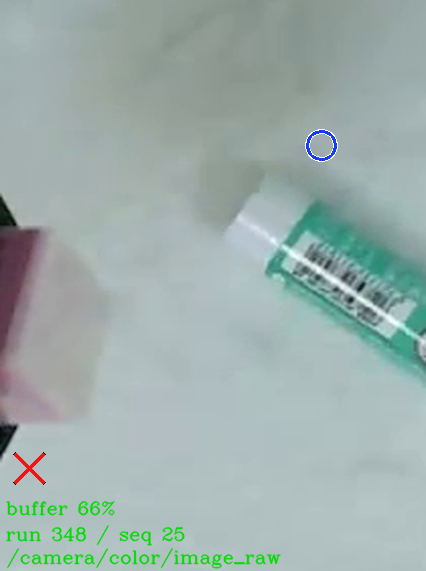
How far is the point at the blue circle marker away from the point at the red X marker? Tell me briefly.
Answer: The distance is about 4.0 inches.
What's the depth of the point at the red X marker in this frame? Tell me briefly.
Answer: That's 8.4 inches.
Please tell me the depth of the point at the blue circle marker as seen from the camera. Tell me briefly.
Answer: About 8.5 inches from the camera.
